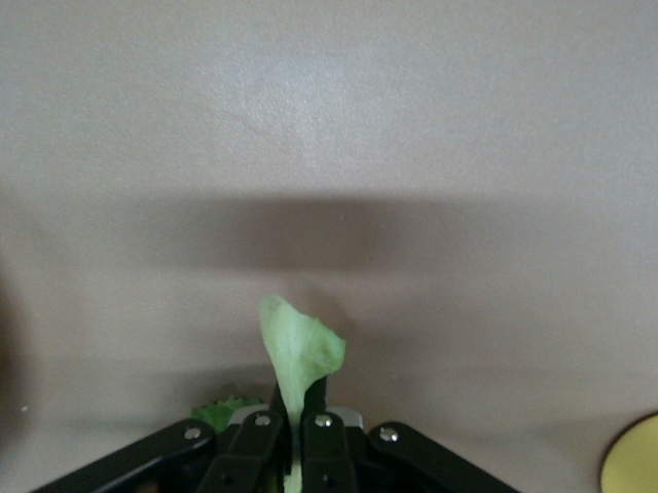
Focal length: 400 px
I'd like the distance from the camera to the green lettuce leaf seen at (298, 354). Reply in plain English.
The z-distance from the camera to the green lettuce leaf seen at (298, 354) is 0.141 m.
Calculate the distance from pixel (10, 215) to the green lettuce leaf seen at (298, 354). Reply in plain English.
In the real scene, pixel (10, 215) and the green lettuce leaf seen at (298, 354) are separated by 0.126 m, point to point.
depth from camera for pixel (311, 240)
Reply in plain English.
In camera coordinates, pixel (311, 240) has a depth of 0.155 m.
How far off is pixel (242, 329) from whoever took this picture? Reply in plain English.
Pixel (242, 329) has a depth from the camera of 0.163 m.
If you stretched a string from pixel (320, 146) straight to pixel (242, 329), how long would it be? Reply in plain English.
In the real scene, pixel (320, 146) and pixel (242, 329) are separated by 0.079 m, point to point.
